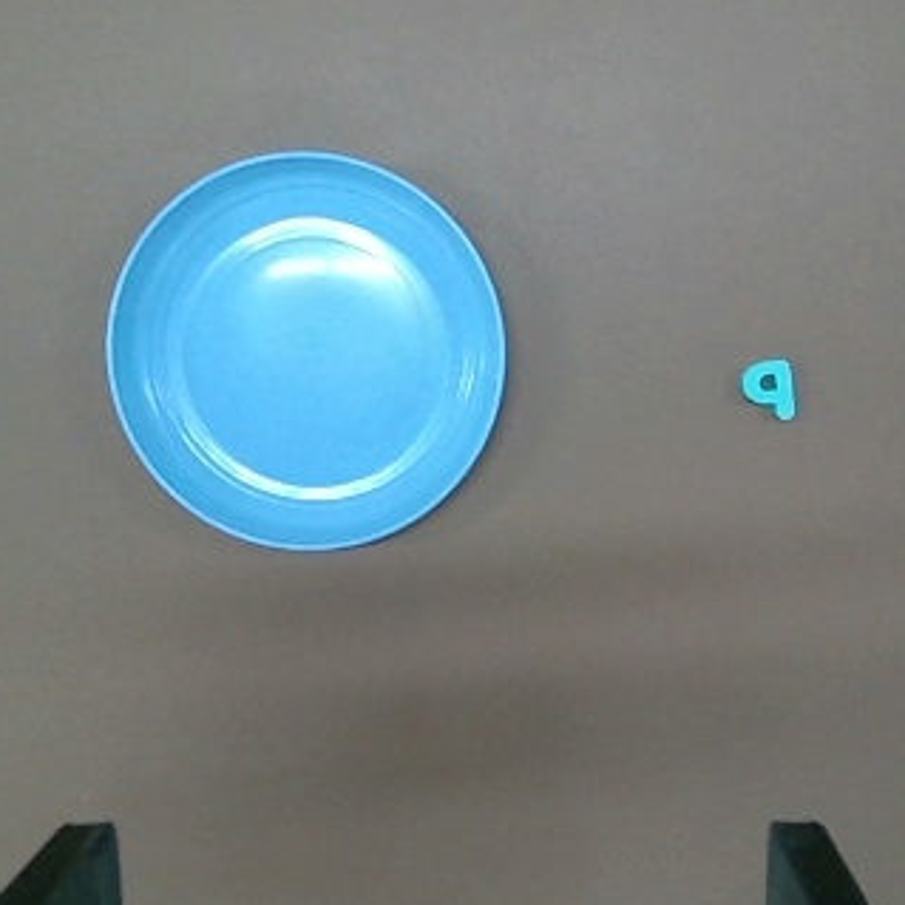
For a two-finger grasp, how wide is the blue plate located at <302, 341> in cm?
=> 19.5 centimetres.
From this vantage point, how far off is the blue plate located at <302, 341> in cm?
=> 56.0 centimetres.
